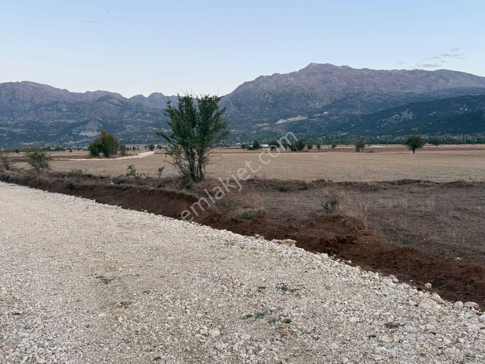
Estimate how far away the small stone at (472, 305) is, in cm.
626.2
